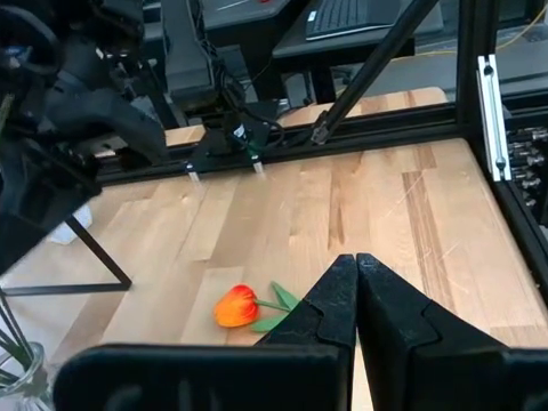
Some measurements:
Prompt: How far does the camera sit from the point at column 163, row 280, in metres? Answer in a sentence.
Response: From the viewpoint of this photo, the point at column 163, row 280 is 0.442 m away.

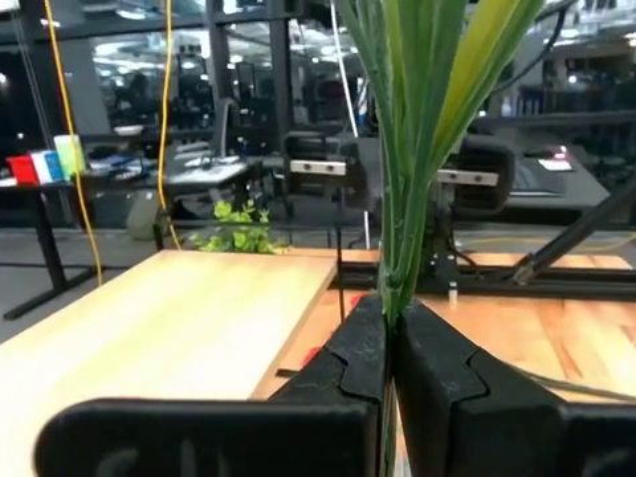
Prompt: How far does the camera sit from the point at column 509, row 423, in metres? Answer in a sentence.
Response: From the viewpoint of this photo, the point at column 509, row 423 is 0.042 m away.

